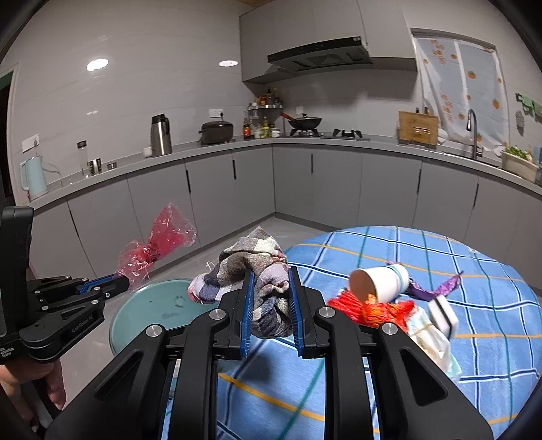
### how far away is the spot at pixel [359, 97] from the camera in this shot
155.4 cm

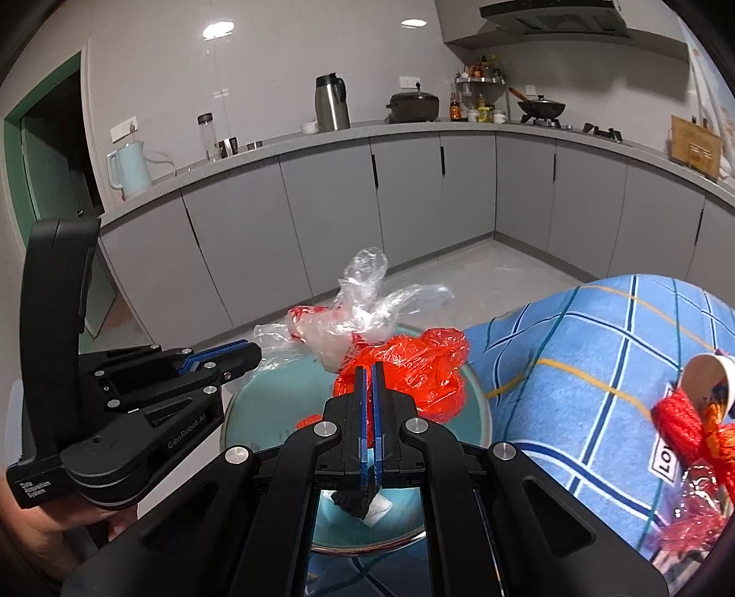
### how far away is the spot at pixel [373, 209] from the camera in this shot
121.6 cm

